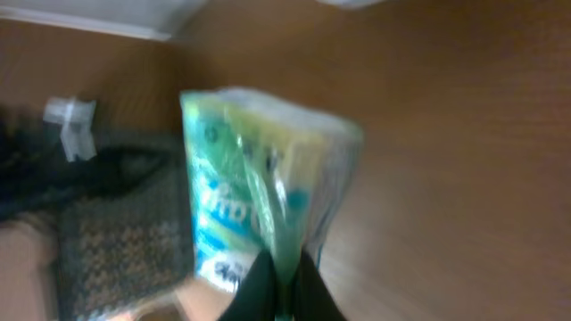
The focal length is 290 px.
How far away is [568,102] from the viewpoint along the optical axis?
0.476ft

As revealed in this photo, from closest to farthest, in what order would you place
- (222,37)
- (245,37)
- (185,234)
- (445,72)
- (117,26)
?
(445,72), (245,37), (222,37), (185,234), (117,26)

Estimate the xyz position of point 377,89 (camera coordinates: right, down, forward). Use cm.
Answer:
(7.9, -5.8, 24.0)

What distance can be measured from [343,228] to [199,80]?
46.3cm

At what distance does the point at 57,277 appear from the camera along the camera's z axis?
0.491 meters

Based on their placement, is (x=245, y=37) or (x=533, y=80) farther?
(x=245, y=37)

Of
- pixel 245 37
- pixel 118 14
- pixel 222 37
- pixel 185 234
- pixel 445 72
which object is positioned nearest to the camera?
pixel 445 72

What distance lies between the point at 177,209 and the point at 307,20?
470 millimetres

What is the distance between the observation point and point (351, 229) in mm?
275

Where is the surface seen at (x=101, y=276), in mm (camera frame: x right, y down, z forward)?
(-336, 217, 530)

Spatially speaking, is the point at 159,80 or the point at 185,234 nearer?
the point at 185,234

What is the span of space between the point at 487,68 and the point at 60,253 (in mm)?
637

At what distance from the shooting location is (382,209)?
243 mm

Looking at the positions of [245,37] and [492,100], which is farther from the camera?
[245,37]

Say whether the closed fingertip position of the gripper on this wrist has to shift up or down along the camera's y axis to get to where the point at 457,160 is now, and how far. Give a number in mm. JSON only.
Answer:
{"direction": "up", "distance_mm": 34}

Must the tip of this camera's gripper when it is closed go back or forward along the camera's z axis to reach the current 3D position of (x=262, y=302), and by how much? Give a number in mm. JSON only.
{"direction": "back", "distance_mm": 32}

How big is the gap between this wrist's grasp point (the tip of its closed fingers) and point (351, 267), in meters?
0.206

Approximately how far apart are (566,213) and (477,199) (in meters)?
0.041

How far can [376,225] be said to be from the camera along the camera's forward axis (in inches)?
9.84

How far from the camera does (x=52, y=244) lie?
1.598ft

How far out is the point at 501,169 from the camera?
17.0 centimetres

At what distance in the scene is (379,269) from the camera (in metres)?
0.250

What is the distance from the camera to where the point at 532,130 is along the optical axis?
0.517 ft

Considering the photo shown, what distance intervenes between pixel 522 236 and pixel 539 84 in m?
0.085

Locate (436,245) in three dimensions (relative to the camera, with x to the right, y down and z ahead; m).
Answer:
(0.110, 0.062, 0.206)

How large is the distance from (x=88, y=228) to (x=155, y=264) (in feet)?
0.480

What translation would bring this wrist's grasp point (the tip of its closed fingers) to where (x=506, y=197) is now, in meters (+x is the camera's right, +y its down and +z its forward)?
(0.132, -0.012, 0.075)
